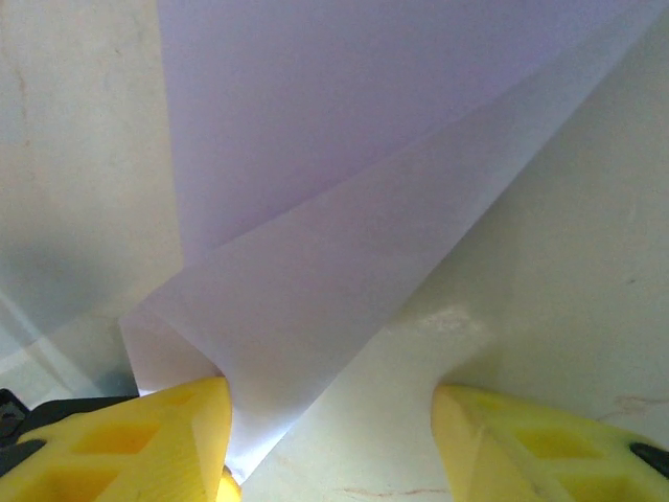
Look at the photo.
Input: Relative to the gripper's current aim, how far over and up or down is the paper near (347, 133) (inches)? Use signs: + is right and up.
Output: [0.1, 2.3]
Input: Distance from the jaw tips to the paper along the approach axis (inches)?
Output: 0.3
